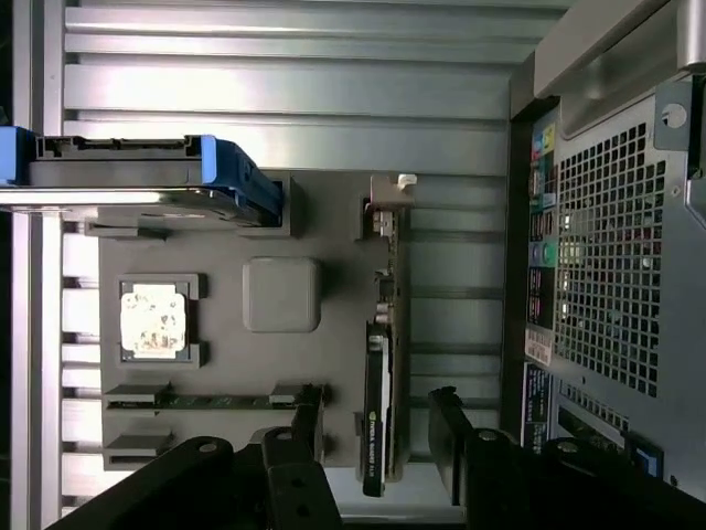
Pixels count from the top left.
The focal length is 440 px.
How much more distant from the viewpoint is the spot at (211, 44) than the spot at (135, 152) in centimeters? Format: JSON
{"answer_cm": 15.1}
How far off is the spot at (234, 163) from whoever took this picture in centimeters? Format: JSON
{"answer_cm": 15.4}
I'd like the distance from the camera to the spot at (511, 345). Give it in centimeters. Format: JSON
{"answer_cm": 29.3}
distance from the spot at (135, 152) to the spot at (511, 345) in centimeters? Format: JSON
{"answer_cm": 24.9}
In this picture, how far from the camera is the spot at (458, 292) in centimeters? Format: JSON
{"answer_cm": 30.9}
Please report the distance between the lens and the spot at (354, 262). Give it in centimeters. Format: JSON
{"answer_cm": 30.4}
